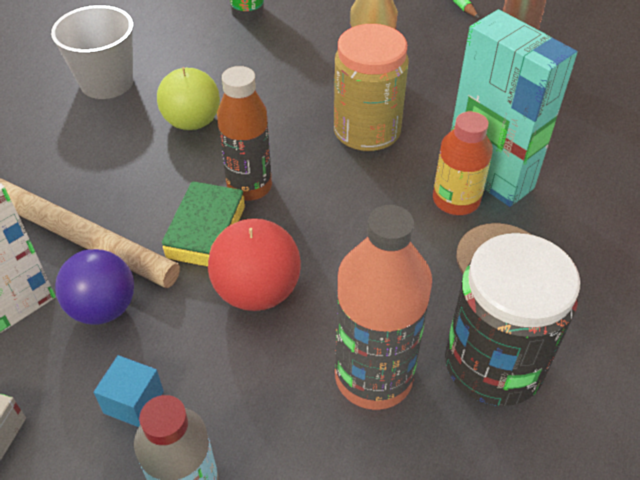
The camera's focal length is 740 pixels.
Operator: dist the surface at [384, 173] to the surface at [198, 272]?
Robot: About 230 mm apart.
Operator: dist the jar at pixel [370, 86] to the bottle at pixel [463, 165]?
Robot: About 126 mm apart.
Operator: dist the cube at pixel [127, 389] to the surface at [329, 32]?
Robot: About 568 mm apart.
